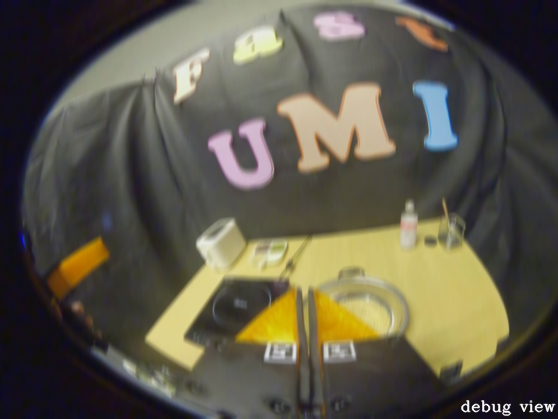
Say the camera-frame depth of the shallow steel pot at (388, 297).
about 38.5 centimeters
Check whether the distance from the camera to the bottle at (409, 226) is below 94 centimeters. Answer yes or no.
yes
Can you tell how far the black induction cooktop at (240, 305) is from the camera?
about 48.2 centimeters
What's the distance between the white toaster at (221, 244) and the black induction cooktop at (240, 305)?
about 32.9 centimeters
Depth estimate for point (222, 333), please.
about 38.2 centimeters
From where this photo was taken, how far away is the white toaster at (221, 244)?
about 74.5 centimeters
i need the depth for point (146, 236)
about 79.3 centimeters
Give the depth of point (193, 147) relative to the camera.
about 74.6 centimeters
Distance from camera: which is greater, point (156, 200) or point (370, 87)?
point (156, 200)
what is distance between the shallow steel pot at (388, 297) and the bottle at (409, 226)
about 29.9 centimeters
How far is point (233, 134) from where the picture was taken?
about 70.5 centimeters
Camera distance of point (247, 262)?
about 79.1 centimeters
